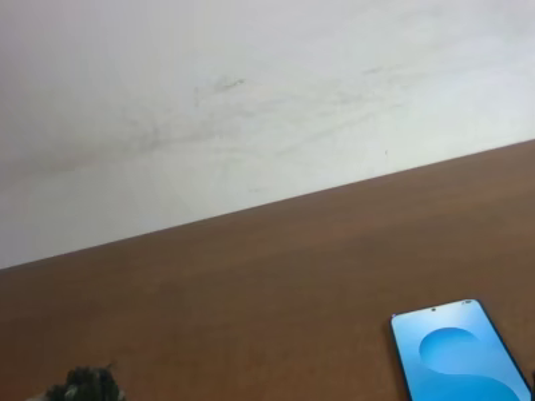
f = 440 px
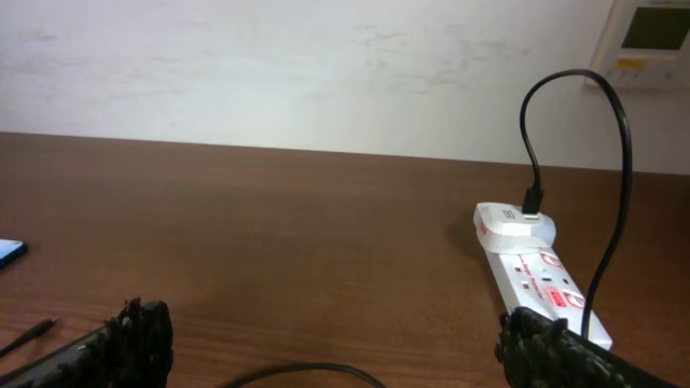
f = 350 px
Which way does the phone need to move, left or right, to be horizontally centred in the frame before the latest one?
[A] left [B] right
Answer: [A]
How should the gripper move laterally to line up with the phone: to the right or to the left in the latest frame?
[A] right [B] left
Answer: [B]
